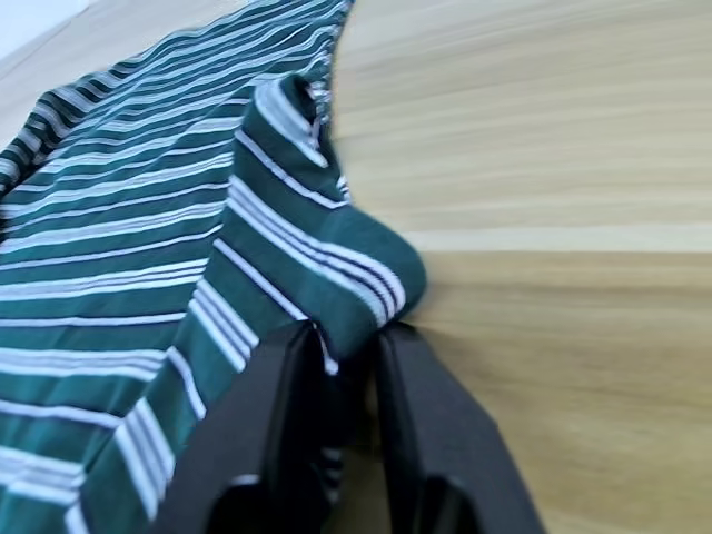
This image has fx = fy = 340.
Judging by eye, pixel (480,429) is sixty millimetres from the camera.
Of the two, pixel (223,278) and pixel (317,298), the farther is pixel (223,278).
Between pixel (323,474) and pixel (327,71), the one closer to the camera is pixel (323,474).
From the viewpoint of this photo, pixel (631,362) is eighty-two millimetres away.
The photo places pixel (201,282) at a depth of one hundred twenty-five millimetres.
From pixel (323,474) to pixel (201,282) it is eighty-one millimetres.
